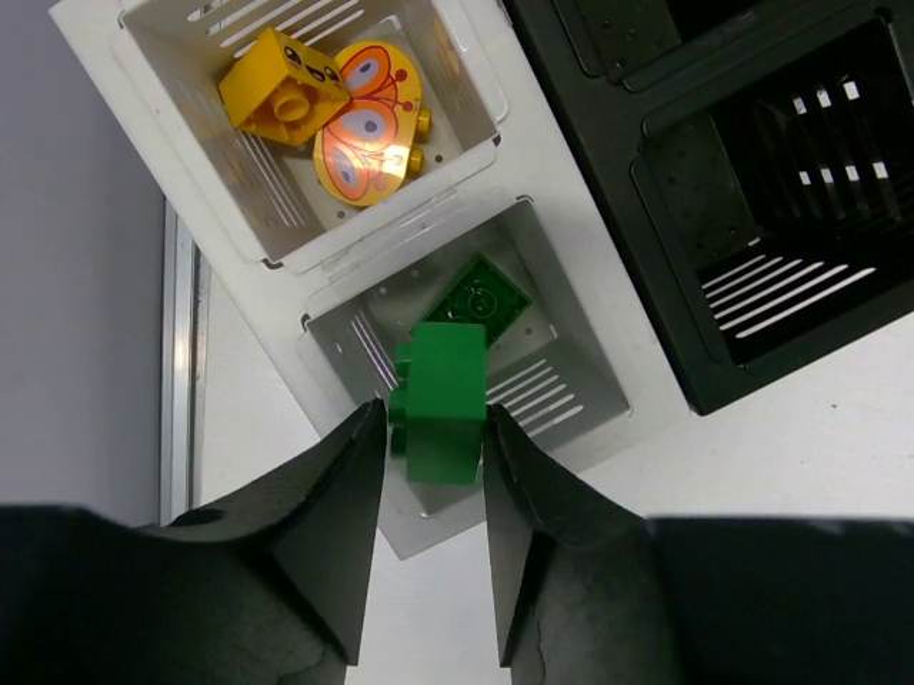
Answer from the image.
Prompt: To push the black container at (737, 129) off the nearer of the photo's left and right edges, which side of it do I poke, left or right? Return JSON.
Response: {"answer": "left"}

Prompt: If the box drawn around the green lego at (436, 410) is expanded until it covers the yellow lego at (283, 89) too, which vertical edge of the box stays where it was, the right or left one? Return JSON.
Response: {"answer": "right"}

Prompt: Suppose the yellow lego at (283, 89) stays put and the gripper edges left from the camera's view. Does the gap between them shrink? Return JSON.
Response: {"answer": "yes"}

Prompt: Turning the picture 90 degrees clockwise into portrait, which half would hold the black container at (737, 129), the bottom or top? Return JSON.
Response: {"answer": "bottom"}

